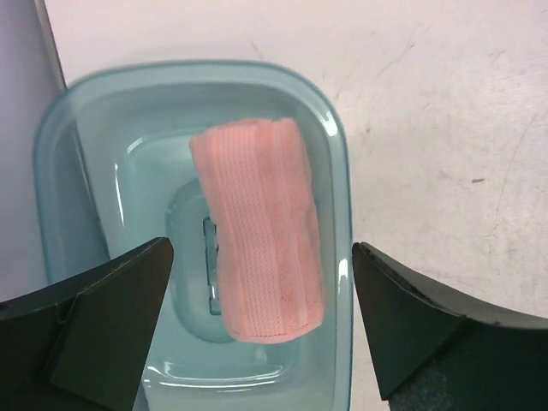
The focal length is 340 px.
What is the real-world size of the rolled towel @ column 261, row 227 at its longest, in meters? 0.18 m
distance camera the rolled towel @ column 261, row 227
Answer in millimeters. 262 mm
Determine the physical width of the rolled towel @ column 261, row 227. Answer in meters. 0.08 m
